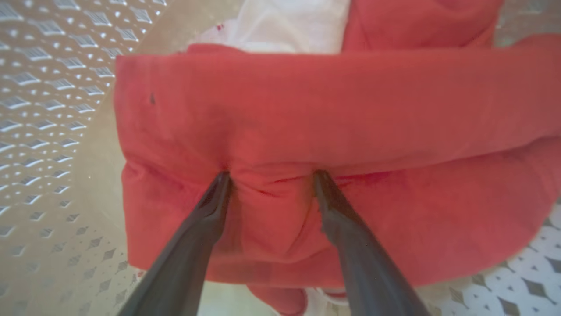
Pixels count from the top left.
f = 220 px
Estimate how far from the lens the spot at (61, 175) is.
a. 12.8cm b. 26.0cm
a
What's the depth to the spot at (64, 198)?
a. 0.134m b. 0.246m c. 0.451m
a
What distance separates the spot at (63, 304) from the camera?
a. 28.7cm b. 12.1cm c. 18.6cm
b
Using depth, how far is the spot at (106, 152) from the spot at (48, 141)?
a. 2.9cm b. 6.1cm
a
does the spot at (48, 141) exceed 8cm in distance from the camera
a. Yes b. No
a
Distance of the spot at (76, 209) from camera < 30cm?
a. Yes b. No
a
